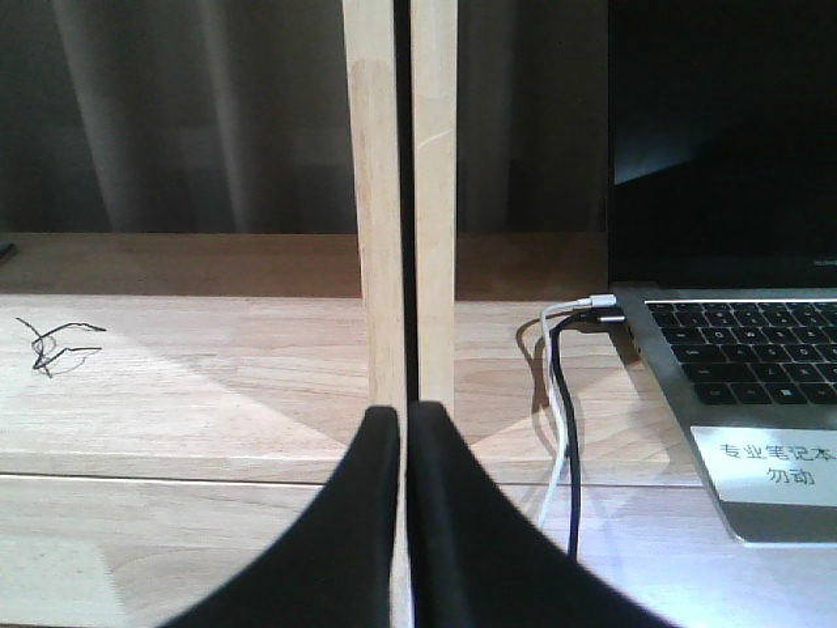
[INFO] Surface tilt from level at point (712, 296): 3 deg
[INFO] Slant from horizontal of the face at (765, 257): 72 deg
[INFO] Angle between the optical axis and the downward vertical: 61 deg
